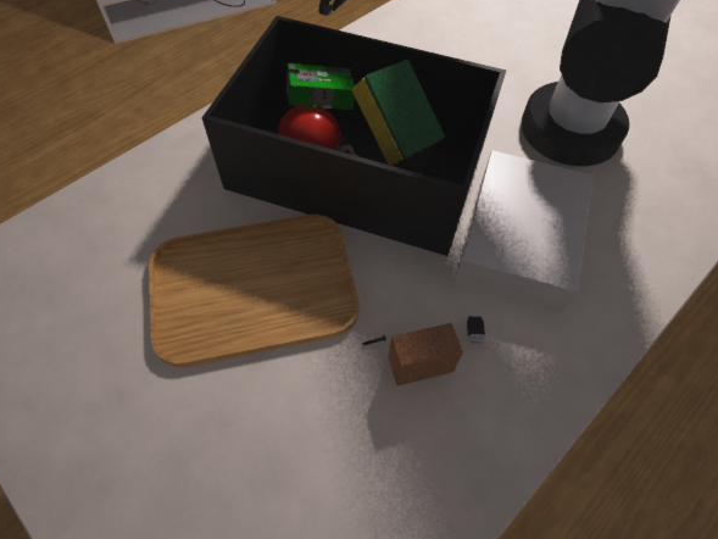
Estimate the real-world distance between the spot at pixel x=287, y=278 and the box at x=319, y=87. Report lengths in cm. No need to be exact.
around 23 cm

How far is the spot at pixel x=511, y=246 from me, looking through this camera? Report lengths in cm. No need to be exact.
around 58 cm

Q: distance between the sponge at x=398, y=112 and the tray at x=250, y=290? Report lengths in cm. No need to be exact.
around 26 cm

